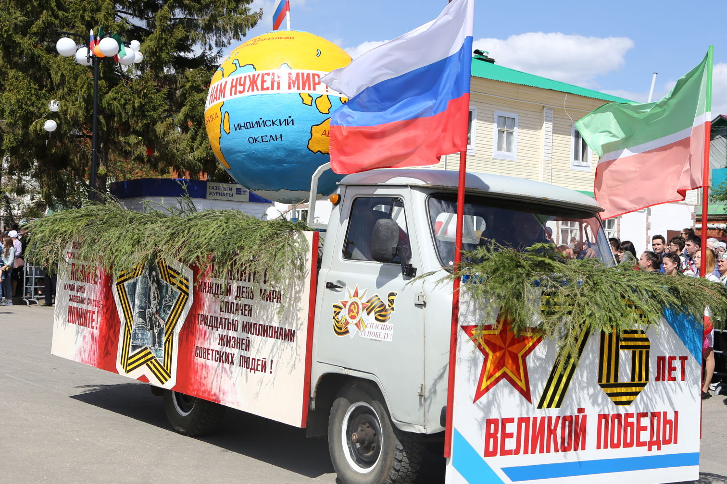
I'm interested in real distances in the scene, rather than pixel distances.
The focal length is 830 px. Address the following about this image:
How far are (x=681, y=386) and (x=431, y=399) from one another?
1.90 meters

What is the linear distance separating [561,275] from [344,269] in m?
1.58

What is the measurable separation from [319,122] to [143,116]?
1788 centimetres

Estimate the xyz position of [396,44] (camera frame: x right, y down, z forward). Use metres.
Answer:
(0.23, -1.36, 5.76)

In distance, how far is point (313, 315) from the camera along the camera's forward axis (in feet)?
19.3

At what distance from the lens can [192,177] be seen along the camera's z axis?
2424cm

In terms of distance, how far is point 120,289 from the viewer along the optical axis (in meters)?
7.95

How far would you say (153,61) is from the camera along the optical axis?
2412 centimetres

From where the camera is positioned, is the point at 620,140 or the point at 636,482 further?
the point at 620,140

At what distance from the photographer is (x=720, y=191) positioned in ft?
126

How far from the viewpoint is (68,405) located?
8725mm

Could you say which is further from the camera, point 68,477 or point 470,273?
point 68,477

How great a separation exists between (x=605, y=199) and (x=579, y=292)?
278 centimetres

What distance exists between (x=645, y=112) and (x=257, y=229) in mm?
3590

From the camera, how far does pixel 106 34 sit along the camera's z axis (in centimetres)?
2326

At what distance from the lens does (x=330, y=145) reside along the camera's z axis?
659 centimetres

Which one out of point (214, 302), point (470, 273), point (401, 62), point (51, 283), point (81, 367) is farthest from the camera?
point (51, 283)

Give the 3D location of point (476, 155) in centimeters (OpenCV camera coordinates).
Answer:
(381, -292, 2804)

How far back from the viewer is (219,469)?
637 cm

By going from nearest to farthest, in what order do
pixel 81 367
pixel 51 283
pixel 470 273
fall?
pixel 470 273 < pixel 81 367 < pixel 51 283

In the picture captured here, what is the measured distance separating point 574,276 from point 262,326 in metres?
2.45

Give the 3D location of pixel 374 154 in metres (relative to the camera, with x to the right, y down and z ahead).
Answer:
(0.08, -0.61, 5.86)
